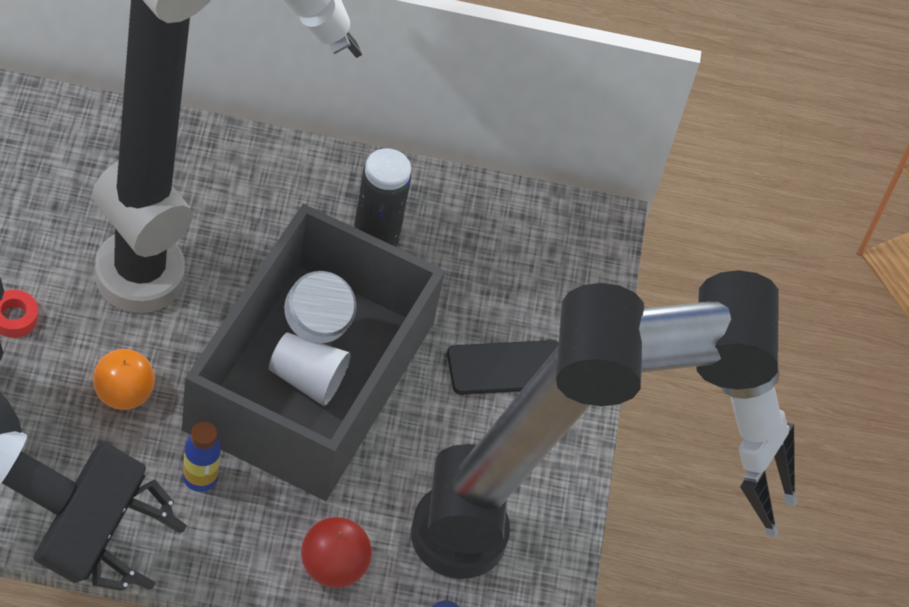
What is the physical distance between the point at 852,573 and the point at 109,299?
4.615ft

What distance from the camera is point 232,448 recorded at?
2817mm

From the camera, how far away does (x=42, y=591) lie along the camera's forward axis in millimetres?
3511

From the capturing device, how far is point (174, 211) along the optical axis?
279.3cm

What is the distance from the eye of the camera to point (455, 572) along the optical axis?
2.758 meters

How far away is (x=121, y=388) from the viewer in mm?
2794

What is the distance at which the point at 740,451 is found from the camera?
8.542 feet

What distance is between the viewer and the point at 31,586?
3514mm

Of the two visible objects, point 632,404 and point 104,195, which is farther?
point 632,404

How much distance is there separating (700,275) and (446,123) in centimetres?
102.1

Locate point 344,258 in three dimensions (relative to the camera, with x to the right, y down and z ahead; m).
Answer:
(-0.140, -0.057, 2.937)

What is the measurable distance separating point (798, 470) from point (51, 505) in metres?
1.604

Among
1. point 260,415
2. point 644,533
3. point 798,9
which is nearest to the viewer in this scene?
point 260,415

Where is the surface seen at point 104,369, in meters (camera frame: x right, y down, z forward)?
(-0.423, 0.080, 2.801)

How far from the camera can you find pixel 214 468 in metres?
2.762

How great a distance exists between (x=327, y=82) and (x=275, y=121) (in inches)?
4.76

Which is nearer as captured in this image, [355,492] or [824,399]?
[355,492]
